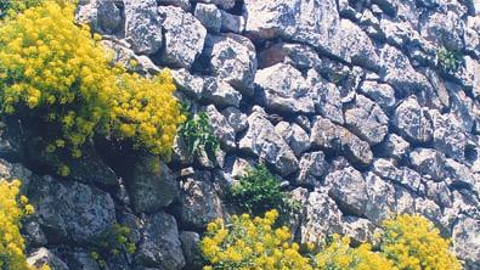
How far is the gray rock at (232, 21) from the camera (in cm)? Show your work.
Endpoints: (221, 21), (244, 21)
Real span ~ 24.5 cm
Span in pixels = 244 - 221 = 23 px
Focal length ~ 750 px
Distance = focal length * real span / span in pixels = 750 * 24.5 / 23 = 798.9 cm
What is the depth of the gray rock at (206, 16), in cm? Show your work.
Endpoints: (195, 4), (220, 31)
Real span ~ 36.4 cm
Span in pixels = sqrt((220 - 195)**2 + (31 - 4)**2) = 37 px
Distance = focal length * real span / span in pixels = 750 * 36.4 / 37 = 737.8 cm
